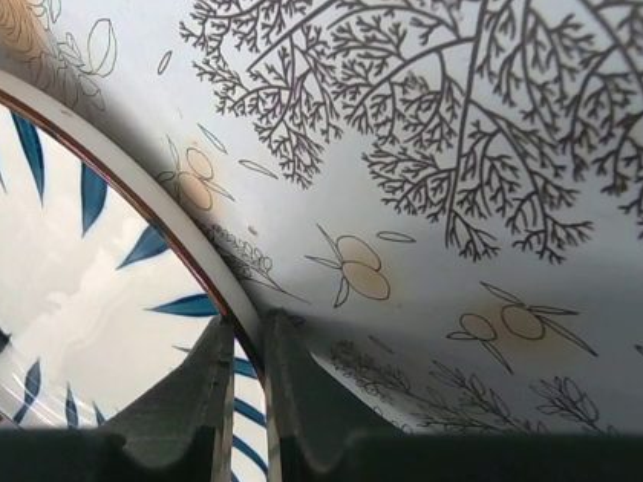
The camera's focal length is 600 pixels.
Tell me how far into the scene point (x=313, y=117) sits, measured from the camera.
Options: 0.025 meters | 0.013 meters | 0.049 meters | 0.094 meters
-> 0.094 meters
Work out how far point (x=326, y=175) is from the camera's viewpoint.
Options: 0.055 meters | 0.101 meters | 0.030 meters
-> 0.101 meters
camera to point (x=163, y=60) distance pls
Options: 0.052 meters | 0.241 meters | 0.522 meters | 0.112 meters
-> 0.112 meters
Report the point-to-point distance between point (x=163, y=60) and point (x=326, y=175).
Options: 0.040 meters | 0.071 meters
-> 0.040 meters
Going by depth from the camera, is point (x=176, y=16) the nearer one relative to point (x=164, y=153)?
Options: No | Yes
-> Yes
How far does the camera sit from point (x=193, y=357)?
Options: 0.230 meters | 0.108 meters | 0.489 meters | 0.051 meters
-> 0.108 meters
